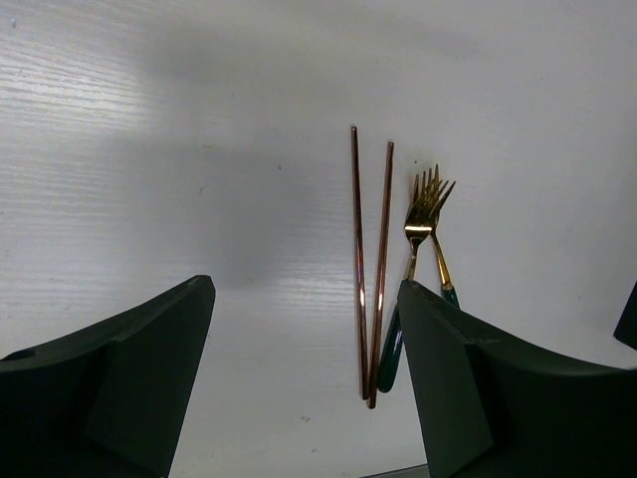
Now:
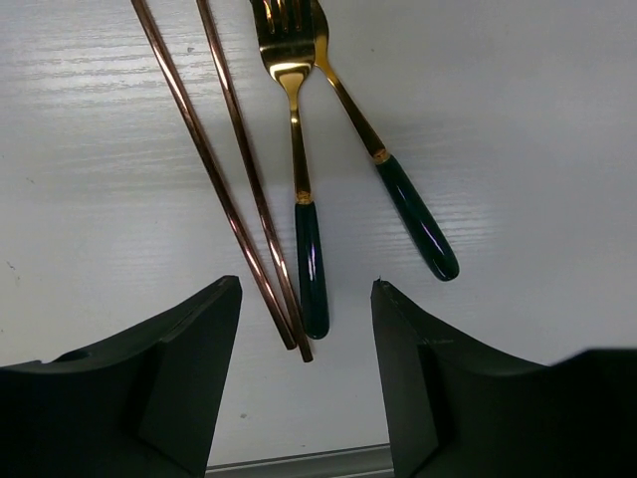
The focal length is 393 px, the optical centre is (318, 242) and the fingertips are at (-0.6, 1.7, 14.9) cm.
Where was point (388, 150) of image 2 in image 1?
[452, 284]
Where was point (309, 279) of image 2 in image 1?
[392, 352]
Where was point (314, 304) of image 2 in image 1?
[388, 368]
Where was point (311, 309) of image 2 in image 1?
[387, 371]
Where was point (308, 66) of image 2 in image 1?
[426, 232]
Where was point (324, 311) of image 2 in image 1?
[393, 374]
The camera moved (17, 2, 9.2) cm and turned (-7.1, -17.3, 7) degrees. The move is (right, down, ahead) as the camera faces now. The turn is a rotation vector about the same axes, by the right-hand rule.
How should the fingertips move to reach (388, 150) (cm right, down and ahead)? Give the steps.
Match in image 1: (452, 284)
Lens distortion: small
Corrected for the turn = (452, 284) rotated by (7.1, 17.3, -7) degrees = (606, 210)
Parallax in x = 606 − 388 = 218 px
Pixels from centre = 606 − 318 = 288 px
Depth = (focal length × move right − pixels from centre × move ahead) ÷ parallax = (393 × 17 − 288 × 9.2) ÷ 218 = (6681 − 2649.6) ÷ 218 = 4031.4 ÷ 218 = 18.5 cm
Right of the camera = (x − centre x) × depth ÷ focal length = (388 − 318) × 18.5 ÷ 393 = 3.3 cm
Down from the camera = (y − centre y) × depth ÷ focal length = (150 − 242) × 18.5 ÷ 393 = -4.3 cm
Offset = (right, down, depth) − fingertips = (3.3, -4.3, 18.5) − (-0.6, 1.7, 14.9) = (3.9, -6.0, 3.6) cm
Between the fingers? no
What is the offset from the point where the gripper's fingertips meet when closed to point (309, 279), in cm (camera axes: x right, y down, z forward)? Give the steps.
Match in image 1: (392, 352)
Lens distortion: small
Corrected for the turn = (392, 352) rotated by (7.1, 17.3, -7) degrees = (534, 292)
Parallax in x = 534 − 309 = 225 px
Pixels from centre = 534 − 318 = 216 px
Depth = (focal length × move right − pixels from centre × move ahead) ÷ parallax = (393 × 17 − 216 × 9.2) ÷ 225 = (6681 − 1987.2) ÷ 225 = 4693.8 ÷ 225 = 20.9 cm
Right of the camera = (x − centre x) × depth ÷ focal length = (309 − 318) × 20.9 ÷ 393 = -0.5 cm
Down from the camera = (y − centre y) × depth ÷ focal length = (279 − 242) × 20.9 ÷ 393 = 2.0 cm
Offset = (right, down, depth) − fingertips = (-0.5, 2.0, 20.9) − (-0.6, 1.7, 14.9) = (0.1, 0.3, 6.0) cm
Between the fingers? no
